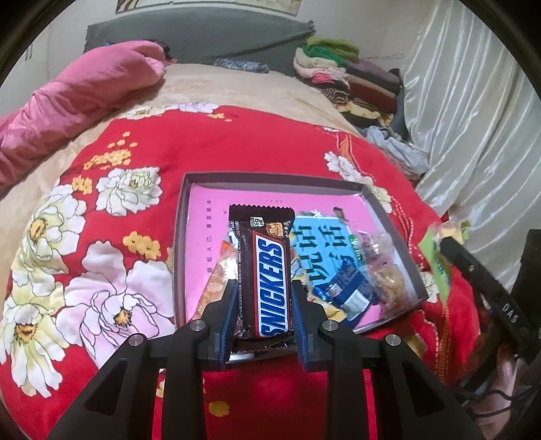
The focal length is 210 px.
I'm trying to figure out if the spot at pixel (354,221) or the spot at pixel (276,74) is closer to the camera. Which? Tell me briefly.
The spot at pixel (354,221), I think.
What is the depth value of the spot at pixel (140,324)? Tell me briefly.
Around 15.9 cm.
What distance separates the spot at pixel (319,188) from the camera? Tell me briefly.
32.6 cm, roughly.
So is the spot at pixel (252,390) further from the camera than 20 cm, would you say?
no
Work out how far the spot at pixel (403,232) is from the camera's viewpoint. Tell me briefly.
Looks like 30.7 cm.
what depth is the spot at pixel (324,357) at
Tell me briefly.
6.4 cm, roughly.
